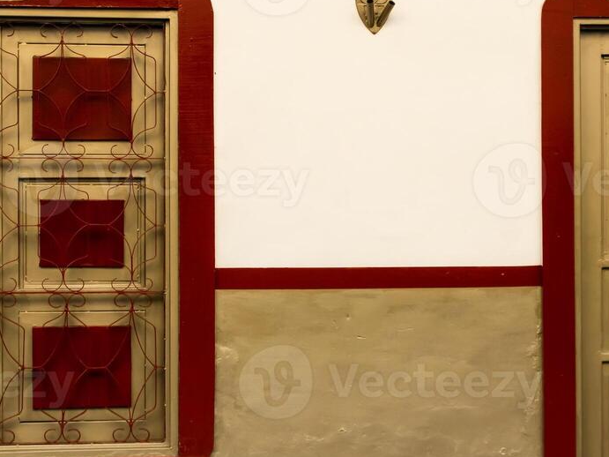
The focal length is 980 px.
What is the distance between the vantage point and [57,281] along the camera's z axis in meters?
3.85

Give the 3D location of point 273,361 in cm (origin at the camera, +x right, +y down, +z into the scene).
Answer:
(-12, 52, 383)

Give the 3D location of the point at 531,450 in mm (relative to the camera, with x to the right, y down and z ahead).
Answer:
(898, 878, 3874)

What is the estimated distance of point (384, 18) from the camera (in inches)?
148

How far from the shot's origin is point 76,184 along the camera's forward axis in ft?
12.6

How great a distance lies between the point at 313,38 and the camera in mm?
3783

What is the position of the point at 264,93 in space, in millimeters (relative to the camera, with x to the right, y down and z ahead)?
(-152, -523, 3784)

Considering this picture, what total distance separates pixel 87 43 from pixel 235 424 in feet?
5.19

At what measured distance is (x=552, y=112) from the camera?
3.79 m

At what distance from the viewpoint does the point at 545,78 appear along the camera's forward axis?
3.80 m

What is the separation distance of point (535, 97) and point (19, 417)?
2.37 m

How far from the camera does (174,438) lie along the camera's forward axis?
3.83 metres

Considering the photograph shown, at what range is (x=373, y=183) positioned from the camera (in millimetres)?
3815

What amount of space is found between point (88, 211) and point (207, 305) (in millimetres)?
592

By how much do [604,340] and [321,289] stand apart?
117 cm

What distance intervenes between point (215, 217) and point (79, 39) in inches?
34.1

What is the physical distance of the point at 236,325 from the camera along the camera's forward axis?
150 inches

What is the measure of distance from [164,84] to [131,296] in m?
0.84
